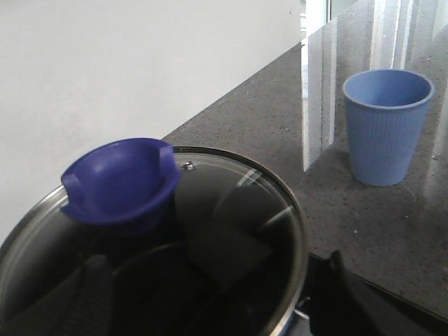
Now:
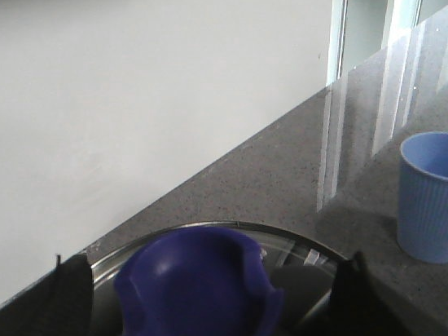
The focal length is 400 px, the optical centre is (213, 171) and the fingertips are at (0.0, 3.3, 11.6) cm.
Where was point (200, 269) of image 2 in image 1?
[129, 167]
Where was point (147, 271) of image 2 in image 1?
[87, 170]
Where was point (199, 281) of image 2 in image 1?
[127, 175]
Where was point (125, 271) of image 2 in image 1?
[70, 170]
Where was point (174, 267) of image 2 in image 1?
[108, 167]
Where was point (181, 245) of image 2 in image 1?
[114, 152]
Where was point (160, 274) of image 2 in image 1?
[97, 172]
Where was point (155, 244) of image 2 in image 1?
[94, 152]
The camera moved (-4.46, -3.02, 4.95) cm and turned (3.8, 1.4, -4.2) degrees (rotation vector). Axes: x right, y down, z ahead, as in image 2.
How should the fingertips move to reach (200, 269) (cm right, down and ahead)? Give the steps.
Match in image 1: (129, 167)
Lens distortion: small
Corrected for the turn = (129, 167) rotated by (-3.8, -1.4, 4.2) degrees = (118, 187)
Parallax in x = 118 - 200 = -82 px
Pixels from centre = 118 - 213 = -95 px
Depth = (focal length * move right - pixels from centre * move ahead) / parallax = (400 * (-4.46) - (-95) * 4.95) / (-82) = (-1784 - (-470.25)) / (-82) = -1313.75 / (-82) = 16.0 cm
Right of the camera = (x - centre x) * depth / focal length = (200 - 213) * 16.0 / 400 = -0.5 cm
Down from the camera = (y - centre y) * depth / focal length = (269 - 171) * 16.0 / 400 = 3.9 cm
Offset = (right, down, depth) - fingertips = (-0.5, 3.9, 16.0) - (0.0, 3.3, 11.6) = (-0.5, 0.6, 4.4) cm
Between the fingers? no
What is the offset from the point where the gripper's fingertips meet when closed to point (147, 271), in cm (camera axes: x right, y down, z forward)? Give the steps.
Match in image 1: (87, 170)
Lens distortion: small
Corrected for the turn = (87, 170) rotated by (-3.8, -1.4, 4.2) degrees = (75, 187)
Parallax in y = 187 - 271 = -84 px
Pixels from centre = 187 - 171 = 16 px
Depth = (focal length * move down - pixels from centre * move ahead) / parallax = (400 * (-3.02) - 16 * 4.95) / (-84) = (-1208 - 79.2) / (-84) = -1287.2 / (-84) = 15.3 cm
Right of the camera = (x - centre x) * depth / focal length = (147 - 213) * 15.3 / 400 = -2.5 cm
Down from the camera = (y - centre y) * depth / focal length = (271 - 171) * 15.3 / 400 = 3.8 cm
Offset = (right, down, depth) - fingertips = (-2.5, 3.8, 15.3) - (0.0, 3.3, 11.6) = (-2.5, 0.5, 3.7) cm
Between the fingers? no
